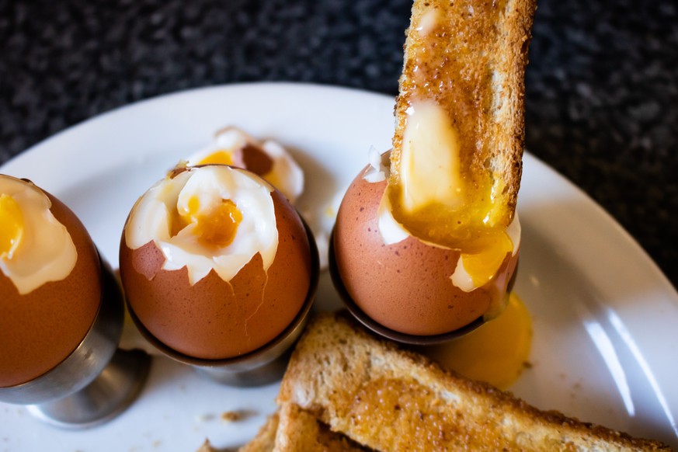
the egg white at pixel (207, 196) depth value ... 0.206 m
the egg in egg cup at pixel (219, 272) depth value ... 0.199 m
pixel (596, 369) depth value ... 0.243 m
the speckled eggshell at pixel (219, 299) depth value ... 0.203 m
